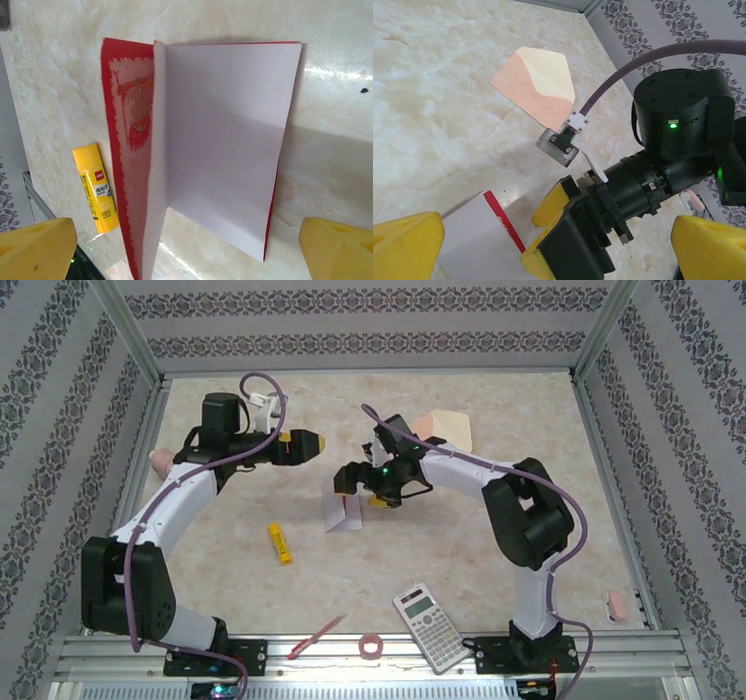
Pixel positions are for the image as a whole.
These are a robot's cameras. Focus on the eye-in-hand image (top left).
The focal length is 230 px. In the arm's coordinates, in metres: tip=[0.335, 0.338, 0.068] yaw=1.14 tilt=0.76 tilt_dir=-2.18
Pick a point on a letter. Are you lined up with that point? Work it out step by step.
Letter: pixel (227, 140)
Going straight down, the gripper lands at: (252, 181)
Offset right in the image ≈ -0.017 m
Offset up in the image ≈ 0.021 m
Image right, in the arm's axes = (cos(yaw), sin(yaw)) = (cos(1.14), sin(1.14)) = (0.418, 0.909)
Image up, in the arm's axes = (-sin(yaw), cos(yaw)) = (-0.909, 0.418)
Move = offset right · image right + offset up · image up = -0.017 · (0.418, 0.909) + 0.021 · (-0.909, 0.418) = (-0.026, -0.007) m
New position = tip + move = (0.335, 0.338) + (-0.026, -0.007) = (0.309, 0.331) m
Length of the move = √((-0.026)² + (-0.007)²) = 0.027 m
Lined up (within 0.02 m)? 0.027 ≥ 0.02, so no
